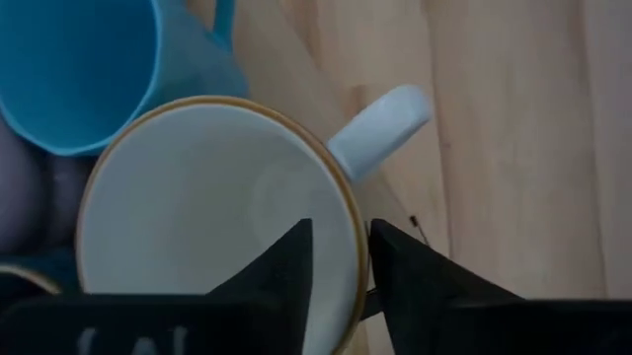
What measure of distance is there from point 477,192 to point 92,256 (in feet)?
1.061

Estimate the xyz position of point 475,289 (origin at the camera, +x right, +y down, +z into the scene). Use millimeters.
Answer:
(30, 21, 61)

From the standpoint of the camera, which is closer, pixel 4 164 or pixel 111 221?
pixel 111 221

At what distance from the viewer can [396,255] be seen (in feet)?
0.263

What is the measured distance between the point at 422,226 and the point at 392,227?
0.254m

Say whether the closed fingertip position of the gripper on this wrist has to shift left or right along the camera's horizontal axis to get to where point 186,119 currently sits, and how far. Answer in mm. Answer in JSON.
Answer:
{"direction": "left", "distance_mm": 49}

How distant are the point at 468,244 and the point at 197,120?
311 millimetres

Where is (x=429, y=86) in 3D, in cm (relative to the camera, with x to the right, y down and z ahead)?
(11.4, -9.8, 32.9)

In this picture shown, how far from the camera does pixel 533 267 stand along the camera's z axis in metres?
0.316

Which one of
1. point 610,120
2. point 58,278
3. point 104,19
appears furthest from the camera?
point 610,120

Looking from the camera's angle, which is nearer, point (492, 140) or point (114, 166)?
point (114, 166)

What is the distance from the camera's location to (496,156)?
1.046ft

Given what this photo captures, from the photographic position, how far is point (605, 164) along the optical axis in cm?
30.0

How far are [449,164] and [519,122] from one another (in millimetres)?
77

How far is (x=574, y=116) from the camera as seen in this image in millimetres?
304

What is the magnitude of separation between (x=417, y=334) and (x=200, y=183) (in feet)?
0.279

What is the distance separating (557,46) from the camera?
11.99 inches

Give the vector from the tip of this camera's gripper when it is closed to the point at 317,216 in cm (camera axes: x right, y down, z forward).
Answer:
(-1.0, -0.6, 0.5)

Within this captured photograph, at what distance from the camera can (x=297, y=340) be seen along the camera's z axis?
0.072m

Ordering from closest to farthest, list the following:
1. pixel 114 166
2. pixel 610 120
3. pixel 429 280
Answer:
pixel 429 280
pixel 114 166
pixel 610 120

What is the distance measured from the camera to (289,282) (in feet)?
0.214

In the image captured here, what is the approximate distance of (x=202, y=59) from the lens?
150 mm

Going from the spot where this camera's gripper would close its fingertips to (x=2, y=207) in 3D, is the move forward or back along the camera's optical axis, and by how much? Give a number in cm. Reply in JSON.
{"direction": "forward", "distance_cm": 1.9}

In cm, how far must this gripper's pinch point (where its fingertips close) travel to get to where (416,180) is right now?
24.4

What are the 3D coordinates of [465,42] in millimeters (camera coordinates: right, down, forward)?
(149, -139, 320)

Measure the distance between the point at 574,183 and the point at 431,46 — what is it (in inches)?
7.64
